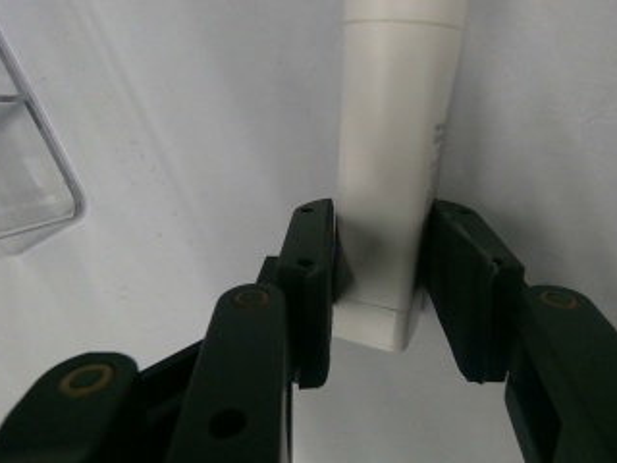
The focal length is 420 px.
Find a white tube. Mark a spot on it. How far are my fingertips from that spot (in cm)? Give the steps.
Where the fingertips would meet: at (390, 259), depth ~ 11.4 cm
White tube: at (403, 33), depth ~ 7.4 cm
Forward = object depth - fingertip depth = 7.4 - 11.4 = -4.0 cm
Right of the fingertips ~ -0.1 cm
Down from the fingertips ~ -4.3 cm
Total distance = sqrt(forward**2 + right**2 + down**2) = sqrt((-4.0)**2 + (-0.1)**2 + (-4.3)**2) = 5.9 cm
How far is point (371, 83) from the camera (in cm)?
7.9
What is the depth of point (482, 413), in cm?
12.1
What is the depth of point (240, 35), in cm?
11.5
